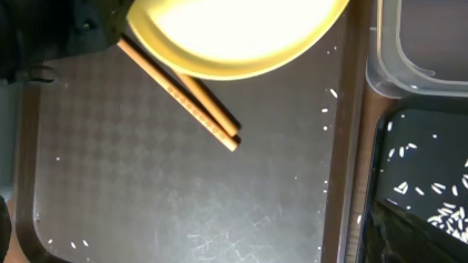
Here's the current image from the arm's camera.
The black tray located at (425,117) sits 8.2 inches from the gripper's fingertips.
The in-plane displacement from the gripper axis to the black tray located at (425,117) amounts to 6.1 inches to the right and 1.4 inches down.
